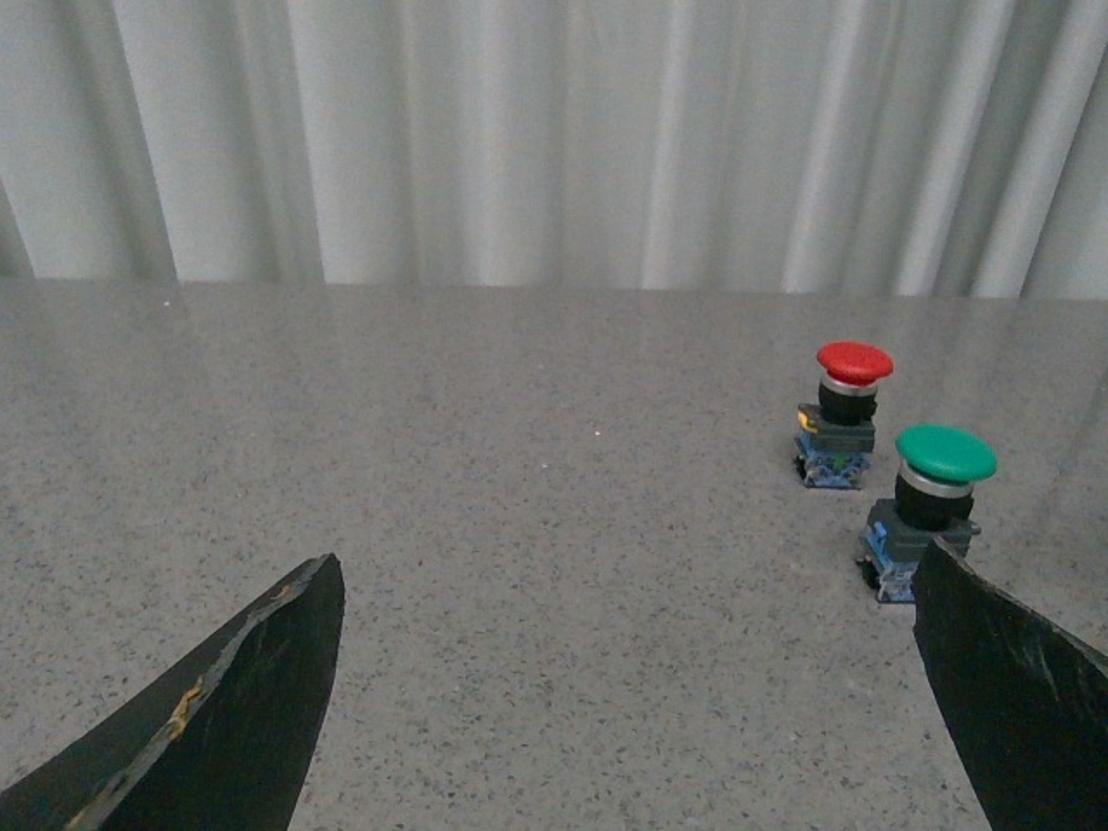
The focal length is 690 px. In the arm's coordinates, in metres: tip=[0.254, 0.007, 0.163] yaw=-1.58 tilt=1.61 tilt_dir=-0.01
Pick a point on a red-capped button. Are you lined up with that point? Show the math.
Red-capped button: at (859, 364)
Where the gripper would land if lowered straight down: below the image
Error right in the image ≈ 0.150 m
Error up in the image ≈ 0.247 m
Image right, in the arm's axes = (cos(yaw), sin(yaw)) = (cos(-1.58), sin(-1.58)) = (-0.009, -1.000)
Image up, in the arm's axes = (-sin(yaw), cos(yaw)) = (1.000, -0.009)
Move = error right * image right + error up * image up = 0.150 * (-0.009, -1.000) + 0.247 * (1.000, -0.009) = (0.246, -0.152) m
New position = tip + move = (0.254, 0.007) + (0.246, -0.152) = (0.500, -0.145) m
Length of the move = sqrt(0.246^2 + (-0.152)^2) = 0.289 m
Lined up (within 0.02 m)? 0.289 >= 0.02, so no
